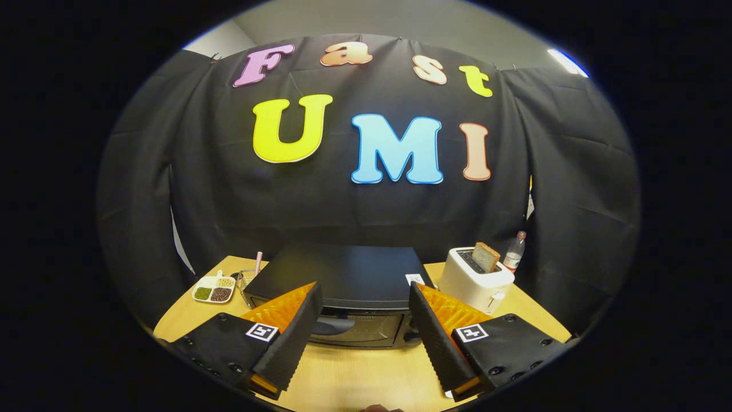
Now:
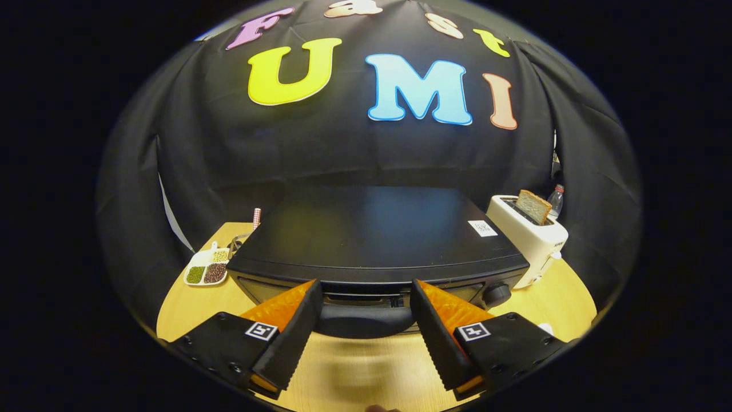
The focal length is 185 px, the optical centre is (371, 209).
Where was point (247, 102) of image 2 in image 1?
[252, 154]
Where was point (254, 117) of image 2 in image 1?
[257, 169]
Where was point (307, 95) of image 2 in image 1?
[302, 157]
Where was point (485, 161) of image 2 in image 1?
[457, 213]
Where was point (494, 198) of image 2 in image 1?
[451, 251]
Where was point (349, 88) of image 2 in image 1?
[337, 150]
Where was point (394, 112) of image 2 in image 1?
[373, 175]
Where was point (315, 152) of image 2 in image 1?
[307, 208]
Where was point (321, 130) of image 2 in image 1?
[312, 189]
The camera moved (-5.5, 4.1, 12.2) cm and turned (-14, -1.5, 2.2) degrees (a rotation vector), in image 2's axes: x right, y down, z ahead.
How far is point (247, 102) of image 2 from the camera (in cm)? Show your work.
Match in image 1: (252, 154)
Lens distortion: too large to triangulate
Depth ≈ 38.5 cm
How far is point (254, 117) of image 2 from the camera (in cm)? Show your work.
Match in image 1: (257, 169)
Lens distortion: too large to triangulate
Depth ≈ 41.8 cm
